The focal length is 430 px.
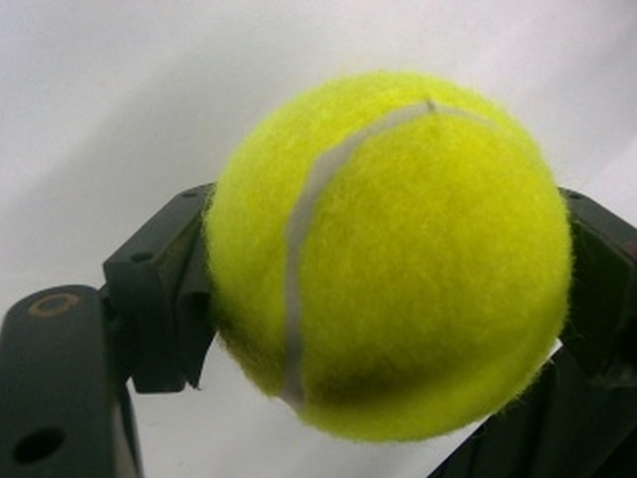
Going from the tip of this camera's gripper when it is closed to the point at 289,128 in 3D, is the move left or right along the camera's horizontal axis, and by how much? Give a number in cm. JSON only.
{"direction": "left", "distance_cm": 1.9}

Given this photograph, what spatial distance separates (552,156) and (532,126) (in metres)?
0.02

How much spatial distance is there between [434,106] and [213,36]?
10.6 cm

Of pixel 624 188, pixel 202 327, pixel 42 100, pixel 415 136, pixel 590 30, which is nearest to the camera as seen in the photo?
pixel 415 136

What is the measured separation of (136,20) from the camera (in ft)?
0.44

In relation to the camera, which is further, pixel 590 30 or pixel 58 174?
pixel 590 30

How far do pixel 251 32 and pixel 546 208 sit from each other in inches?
4.54

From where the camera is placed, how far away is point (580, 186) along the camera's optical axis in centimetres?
17.7

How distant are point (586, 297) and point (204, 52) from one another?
127mm

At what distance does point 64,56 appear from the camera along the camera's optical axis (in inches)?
5.22

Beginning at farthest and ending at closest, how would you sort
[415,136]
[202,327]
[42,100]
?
[42,100], [202,327], [415,136]

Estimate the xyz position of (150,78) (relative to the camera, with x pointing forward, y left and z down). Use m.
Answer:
(0.138, 0.051, -0.049)

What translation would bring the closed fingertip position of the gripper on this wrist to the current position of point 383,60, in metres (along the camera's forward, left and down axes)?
(0.043, -0.008, -0.058)

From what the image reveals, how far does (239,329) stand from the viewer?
6.3cm

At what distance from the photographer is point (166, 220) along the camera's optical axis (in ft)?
0.29

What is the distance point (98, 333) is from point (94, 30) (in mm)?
106

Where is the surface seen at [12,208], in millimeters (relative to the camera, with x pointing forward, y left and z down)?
(140, 93, -9)

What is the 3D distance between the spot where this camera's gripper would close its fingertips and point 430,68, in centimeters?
7.8

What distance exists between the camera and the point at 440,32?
151 mm

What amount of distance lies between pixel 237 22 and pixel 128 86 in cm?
3.9

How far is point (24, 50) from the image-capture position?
0.13 m

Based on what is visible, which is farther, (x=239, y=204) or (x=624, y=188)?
(x=624, y=188)

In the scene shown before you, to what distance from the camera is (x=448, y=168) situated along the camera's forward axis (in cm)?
5.1

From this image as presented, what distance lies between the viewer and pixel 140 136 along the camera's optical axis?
14.2 centimetres

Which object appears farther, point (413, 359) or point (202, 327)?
point (202, 327)

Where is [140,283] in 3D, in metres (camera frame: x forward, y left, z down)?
(0.071, 0.028, 0.007)

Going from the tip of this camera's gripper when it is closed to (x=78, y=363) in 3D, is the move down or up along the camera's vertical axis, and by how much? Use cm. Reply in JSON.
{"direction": "down", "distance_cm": 2.1}
